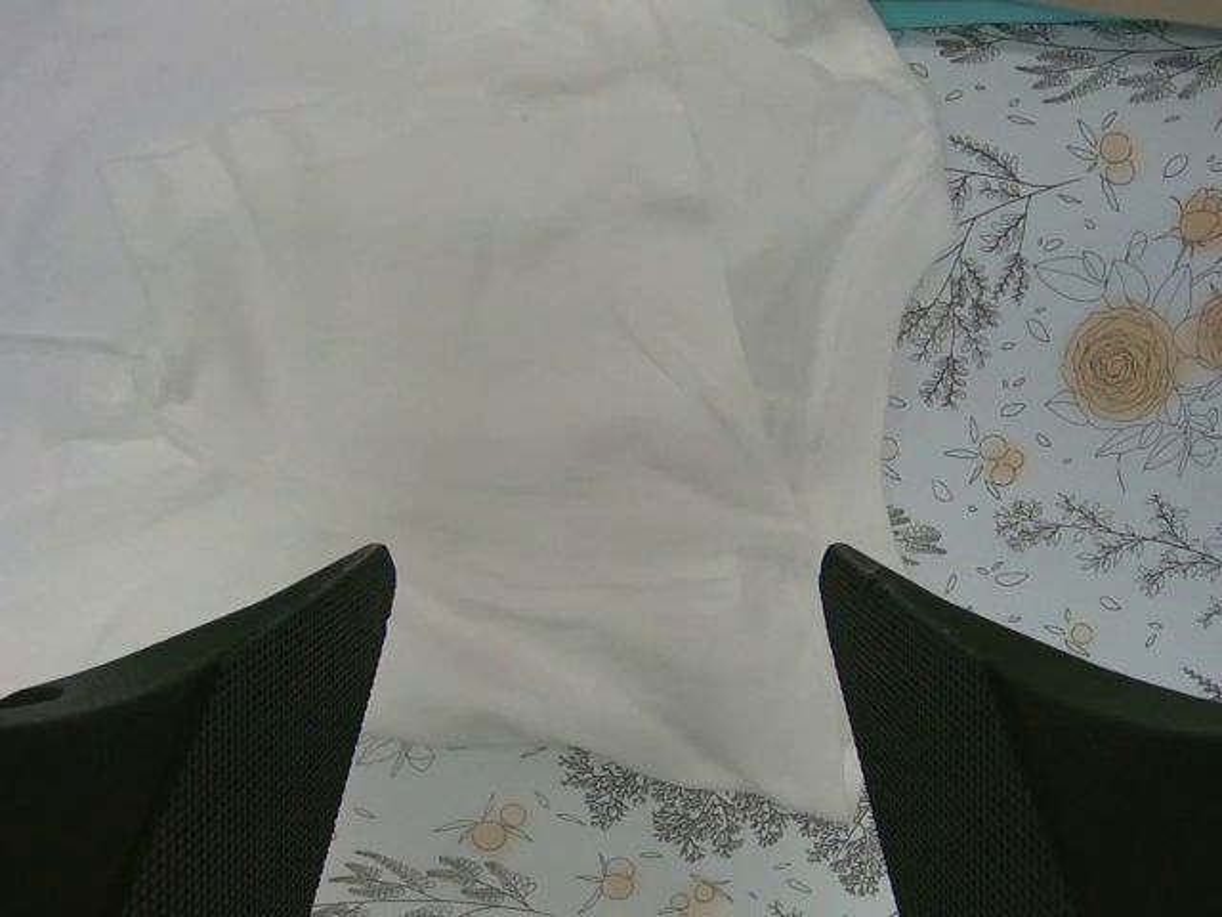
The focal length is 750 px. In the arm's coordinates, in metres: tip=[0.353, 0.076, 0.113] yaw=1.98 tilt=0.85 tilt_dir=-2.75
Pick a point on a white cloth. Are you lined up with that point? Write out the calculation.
White cloth: pixel (531, 314)
Where the gripper would land if it went straight down: (605, 519)
Offset right in the image ≈ -0.024 m
Offset up in the image ≈ 0.068 m
Image right, in the arm's axes = (cos(yaw), sin(yaw)) = (cos(1.98), sin(1.98)) = (-0.398, 0.917)
Image up, in the arm's axes = (-sin(yaw), cos(yaw)) = (-0.917, -0.398)
Move = offset right * image right + offset up * image up = -0.024 * (-0.398, 0.917) + 0.068 * (-0.917, -0.398) = (-0.053, -0.049) m
New position = tip + move = (0.353, 0.076) + (-0.053, -0.049) = (0.300, 0.027) m
Distance to move = sqrt((-0.053)^2 + (-0.049)^2) = 0.072 m
Lined up (within 0.02 m)? 0.072 >= 0.02, so no
